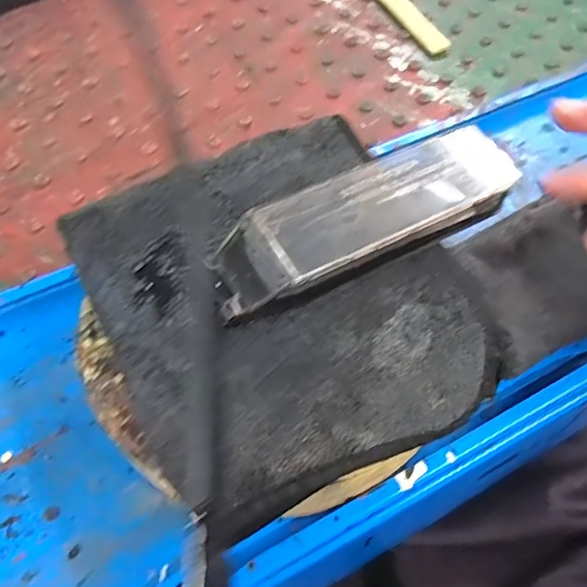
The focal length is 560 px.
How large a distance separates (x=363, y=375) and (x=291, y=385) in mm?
30

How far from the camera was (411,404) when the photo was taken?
21.9 cm

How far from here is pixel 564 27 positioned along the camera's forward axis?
492 millimetres

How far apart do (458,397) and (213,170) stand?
0.162 metres

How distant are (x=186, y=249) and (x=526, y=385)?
0.619 ft

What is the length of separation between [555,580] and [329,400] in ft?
1.170

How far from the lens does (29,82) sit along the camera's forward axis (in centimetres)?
46.7

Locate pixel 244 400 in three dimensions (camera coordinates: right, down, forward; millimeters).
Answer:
(-19, 42, 222)

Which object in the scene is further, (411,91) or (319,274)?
(411,91)

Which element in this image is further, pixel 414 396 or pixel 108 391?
pixel 108 391

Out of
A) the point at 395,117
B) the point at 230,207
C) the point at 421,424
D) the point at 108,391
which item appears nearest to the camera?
the point at 421,424

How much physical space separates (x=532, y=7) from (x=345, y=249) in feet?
1.348

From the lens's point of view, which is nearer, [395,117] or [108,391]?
[108,391]

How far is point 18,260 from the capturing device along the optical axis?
371 mm

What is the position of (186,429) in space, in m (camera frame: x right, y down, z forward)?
(-0.041, 0.053, 0.218)

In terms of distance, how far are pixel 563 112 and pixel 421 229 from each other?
0.082m

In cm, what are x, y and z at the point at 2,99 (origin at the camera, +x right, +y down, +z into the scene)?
(-21.6, -14.3, 45.7)

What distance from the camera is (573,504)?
0.438 m

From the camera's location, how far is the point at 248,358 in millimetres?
232

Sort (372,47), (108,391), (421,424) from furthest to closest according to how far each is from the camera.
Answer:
(372,47)
(108,391)
(421,424)

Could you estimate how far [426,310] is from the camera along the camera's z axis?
9.45 inches

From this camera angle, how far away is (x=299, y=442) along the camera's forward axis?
206 mm

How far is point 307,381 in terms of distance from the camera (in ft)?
0.714
